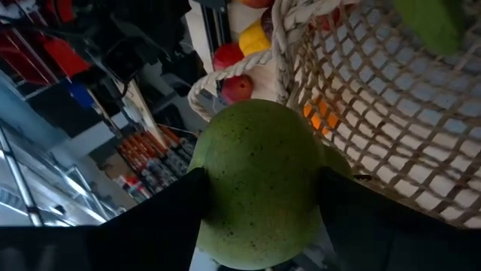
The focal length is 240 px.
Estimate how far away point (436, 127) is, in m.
0.30
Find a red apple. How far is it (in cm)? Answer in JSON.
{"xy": [237, 86], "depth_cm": 61.9}
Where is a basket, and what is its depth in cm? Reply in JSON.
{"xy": [400, 92], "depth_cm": 32.9}
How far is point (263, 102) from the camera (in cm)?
11.0
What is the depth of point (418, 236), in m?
0.05
